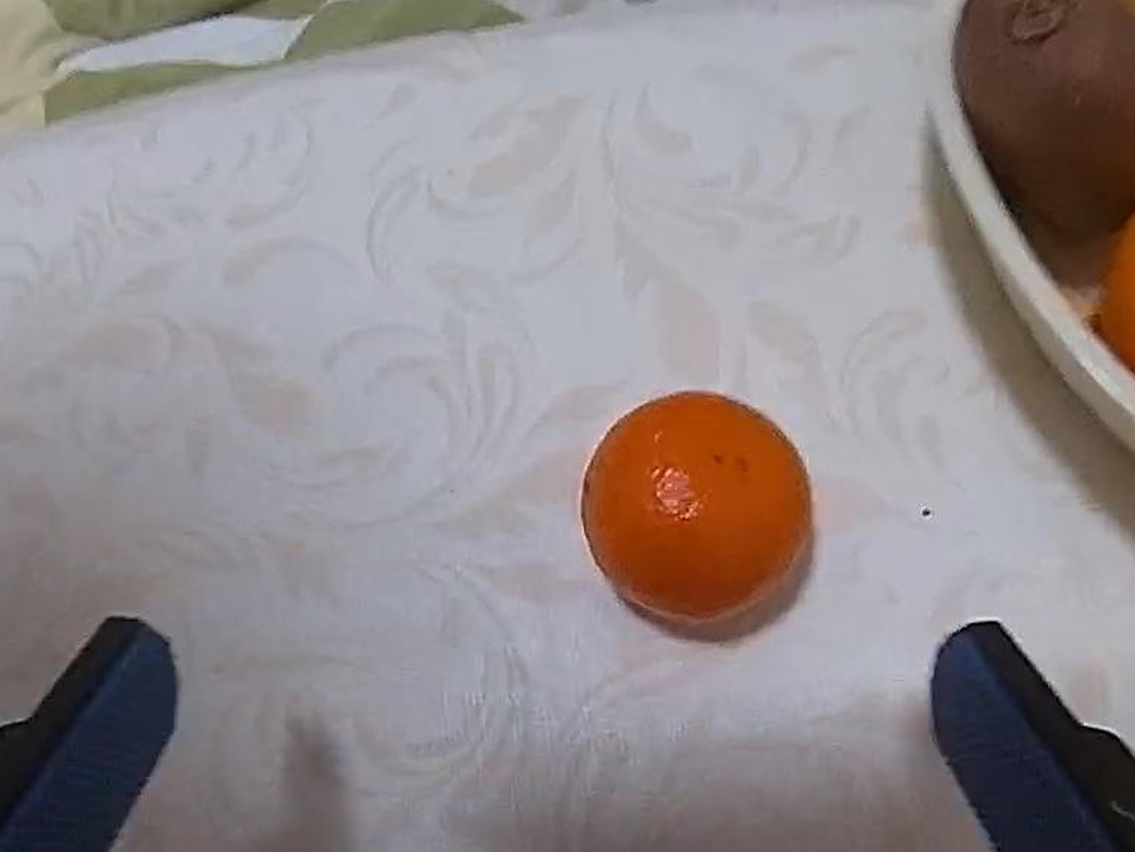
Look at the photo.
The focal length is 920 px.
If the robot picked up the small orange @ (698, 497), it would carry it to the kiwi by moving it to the right in the frame.
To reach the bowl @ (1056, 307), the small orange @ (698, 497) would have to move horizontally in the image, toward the right.
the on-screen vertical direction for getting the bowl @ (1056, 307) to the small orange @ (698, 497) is down
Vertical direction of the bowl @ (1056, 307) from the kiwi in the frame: down
